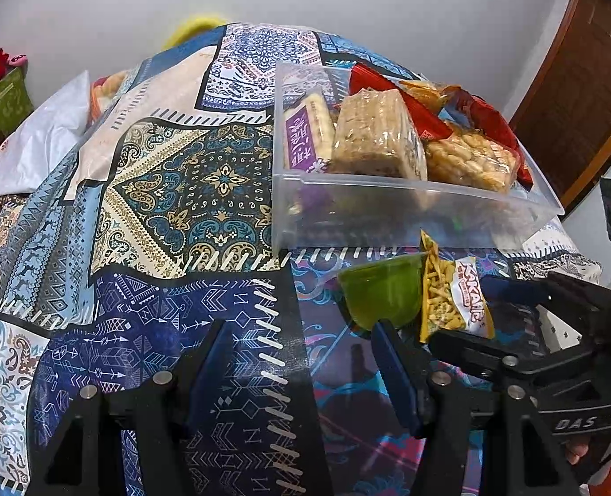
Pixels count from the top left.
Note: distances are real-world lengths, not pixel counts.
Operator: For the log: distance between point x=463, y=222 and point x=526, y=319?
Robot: 0.104m or so.
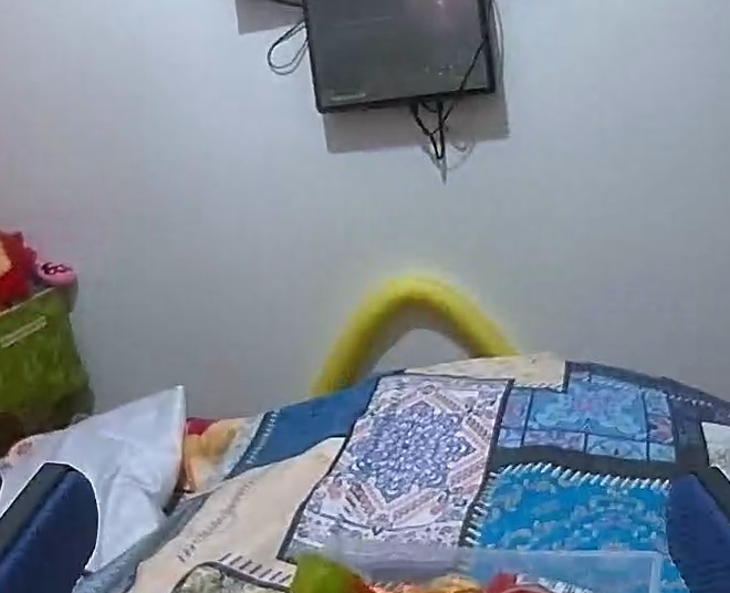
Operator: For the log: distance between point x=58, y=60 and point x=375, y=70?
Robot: 0.925m or so.
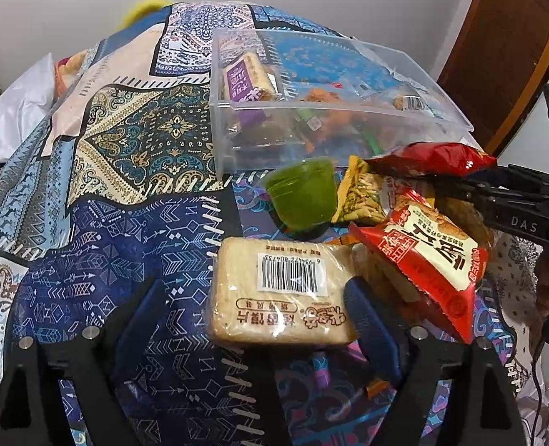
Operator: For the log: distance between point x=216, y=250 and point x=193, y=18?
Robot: 0.426m or so.
